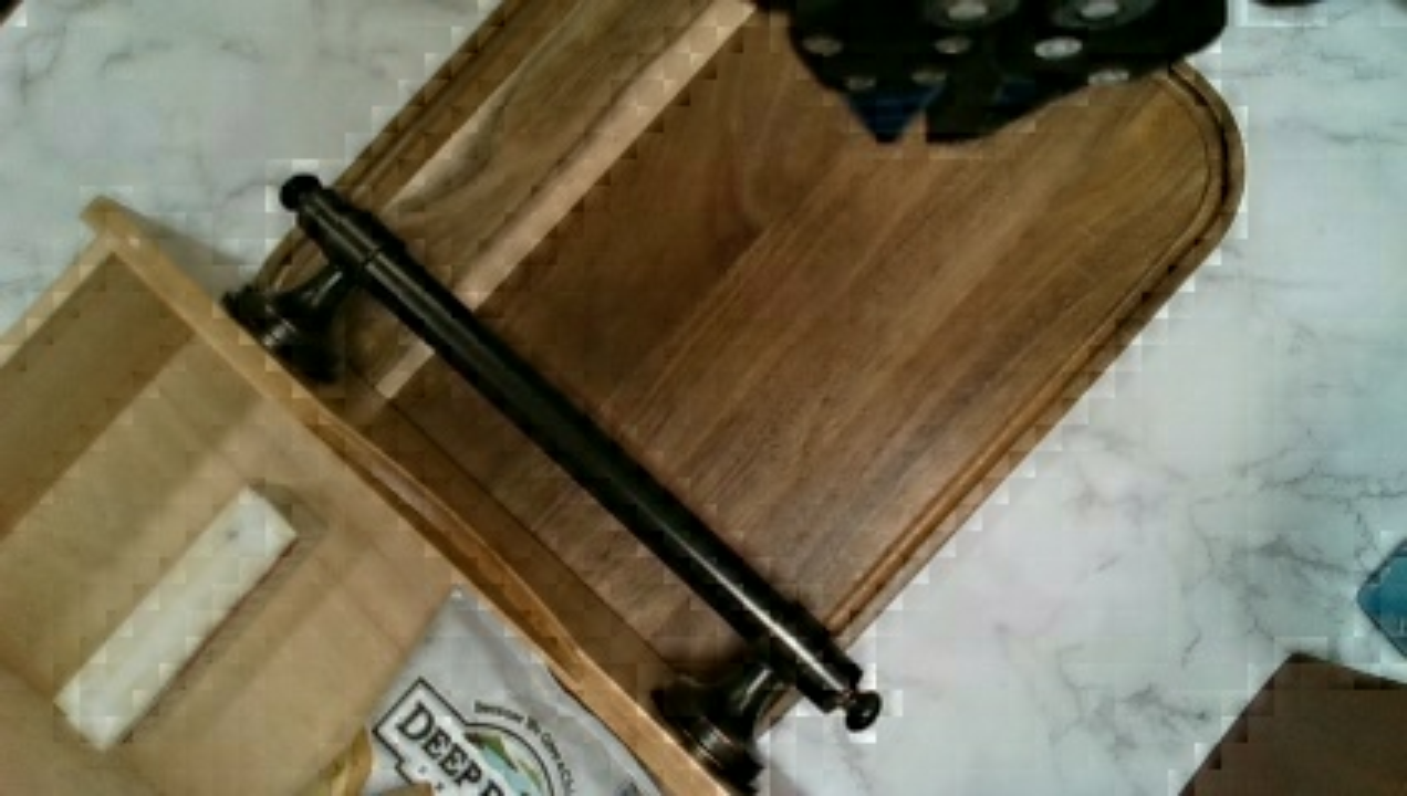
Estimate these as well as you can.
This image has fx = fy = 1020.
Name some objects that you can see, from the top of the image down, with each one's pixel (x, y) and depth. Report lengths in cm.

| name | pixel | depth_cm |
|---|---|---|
| wooden cutting board | [831, 343] | 44.9 |
| wooden drawer | [131, 402] | 45.4 |
| dark brown object | [791, 648] | 36.7 |
| white rectangular block | [144, 655] | 41.2 |
| deep river snack bag | [472, 711] | 40.5 |
| dark brown object | [1319, 728] | 39.5 |

